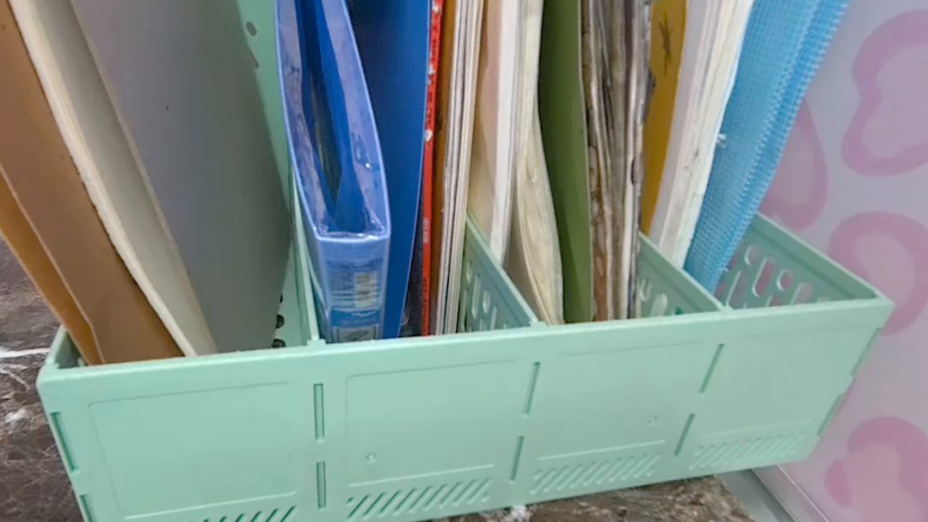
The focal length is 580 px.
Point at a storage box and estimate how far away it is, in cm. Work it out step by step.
Pixel: (232, 451)
Edges: (52, 430), (882, 296)
Size in the image = sqrt((882 - 52)^2 + (430 - 296)^2) = 841 px
Actual size: about 31.8 cm
Depth = focal length * actual size / size in the image = 580 * 31.8 / 841 = 21.9 cm
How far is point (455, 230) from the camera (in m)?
0.258
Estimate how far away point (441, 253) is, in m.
0.263
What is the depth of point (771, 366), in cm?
24.5
